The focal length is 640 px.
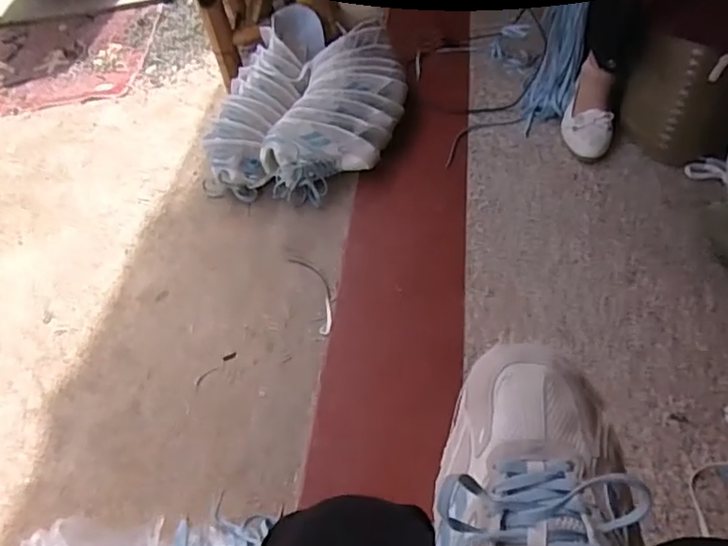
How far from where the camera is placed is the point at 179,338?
1.099 m

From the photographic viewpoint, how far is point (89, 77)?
1.764 meters

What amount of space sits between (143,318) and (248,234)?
9.86 inches

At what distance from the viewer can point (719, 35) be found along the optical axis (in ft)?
3.363

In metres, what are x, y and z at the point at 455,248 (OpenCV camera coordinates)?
(0.160, -0.042, 1.121)

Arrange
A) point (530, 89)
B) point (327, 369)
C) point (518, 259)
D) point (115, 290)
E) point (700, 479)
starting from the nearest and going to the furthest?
point (700, 479), point (327, 369), point (518, 259), point (115, 290), point (530, 89)

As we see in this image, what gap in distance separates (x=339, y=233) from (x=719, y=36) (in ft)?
2.317

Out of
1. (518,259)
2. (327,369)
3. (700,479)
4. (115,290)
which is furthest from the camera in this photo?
(115,290)

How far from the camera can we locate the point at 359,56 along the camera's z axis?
1.325 meters

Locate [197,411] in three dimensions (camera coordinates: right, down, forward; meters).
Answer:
(-0.261, 0.218, 0.999)

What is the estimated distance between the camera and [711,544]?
0.410 metres

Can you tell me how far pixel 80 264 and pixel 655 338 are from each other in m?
1.055

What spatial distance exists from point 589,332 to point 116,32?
5.302 feet

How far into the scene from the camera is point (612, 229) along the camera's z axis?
1120 millimetres

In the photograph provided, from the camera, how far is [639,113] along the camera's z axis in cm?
120.7

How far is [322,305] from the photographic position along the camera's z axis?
3.541ft

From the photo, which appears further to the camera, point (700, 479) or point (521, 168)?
point (521, 168)

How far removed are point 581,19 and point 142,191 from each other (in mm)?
977

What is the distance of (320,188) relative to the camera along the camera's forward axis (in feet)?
4.097

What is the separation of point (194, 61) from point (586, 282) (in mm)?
1253

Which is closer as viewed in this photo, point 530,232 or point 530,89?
point 530,232

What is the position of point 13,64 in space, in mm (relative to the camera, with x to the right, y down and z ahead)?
(-1019, -607, 1855)

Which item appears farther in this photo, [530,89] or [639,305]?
[530,89]
